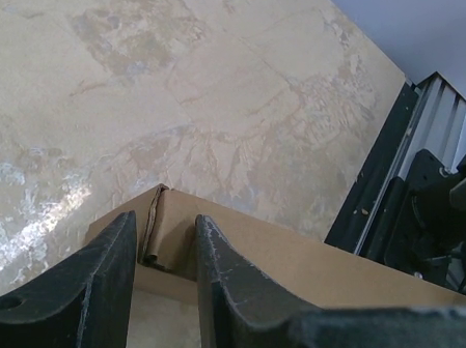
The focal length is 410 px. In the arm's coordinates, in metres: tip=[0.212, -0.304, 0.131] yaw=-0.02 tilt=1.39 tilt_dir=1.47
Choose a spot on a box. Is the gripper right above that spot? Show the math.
Box: pixel (331, 278)
Going straight down, the gripper lands at: (164, 224)
Gap right in the picture ≈ 0.075 m
Gap up in the picture ≈ -0.012 m
Picture right, in the arm's axes = (cos(yaw), sin(yaw)) = (cos(-0.02), sin(-0.02)) = (1.000, -0.020)
Picture up, in the arm's axes = (-sin(yaw), cos(yaw)) = (0.020, 1.000)
Move = gap right × picture right + gap up × picture up = 0.075 × (1.000, -0.020) + (-0.012) × (0.020, 1.000) = (0.075, -0.013) m
Goal = tip + move = (0.212, -0.304) + (0.075, -0.013) = (0.287, -0.317) m
Length of the move = √(0.075² + (-0.013)²) = 0.076 m
Lined up (within 0.02 m)? 0.076 ≥ 0.02, so no
